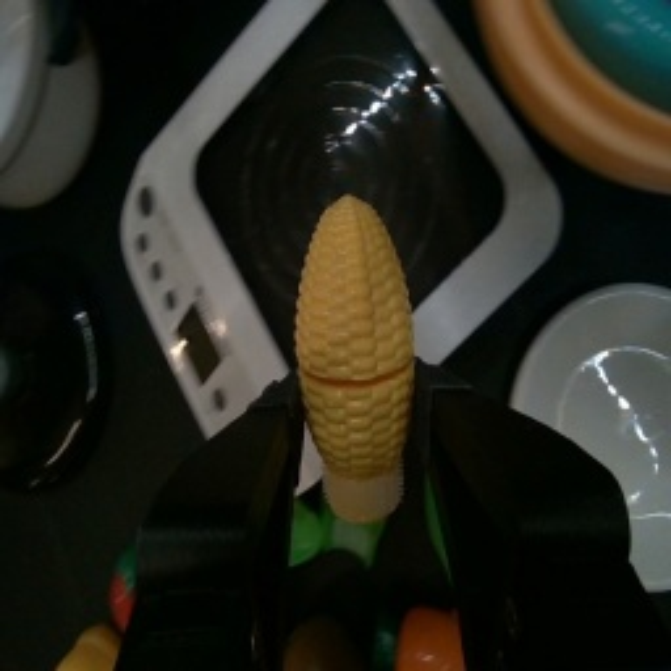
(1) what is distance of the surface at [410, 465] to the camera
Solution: 21.5 cm.
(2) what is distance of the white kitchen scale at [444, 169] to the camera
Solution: 21.8 cm.
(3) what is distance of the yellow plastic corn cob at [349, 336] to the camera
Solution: 11.5 cm.
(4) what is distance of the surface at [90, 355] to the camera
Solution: 24.4 cm.
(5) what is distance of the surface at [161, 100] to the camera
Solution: 26.1 cm.
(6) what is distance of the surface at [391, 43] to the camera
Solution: 22.6 cm.
